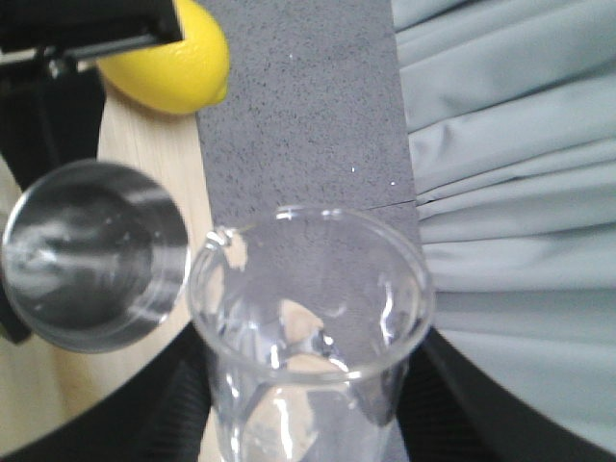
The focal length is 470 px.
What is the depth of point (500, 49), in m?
0.496
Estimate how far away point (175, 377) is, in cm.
8.5
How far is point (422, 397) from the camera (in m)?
0.095
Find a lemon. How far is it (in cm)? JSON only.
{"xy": [178, 77], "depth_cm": 25.8}
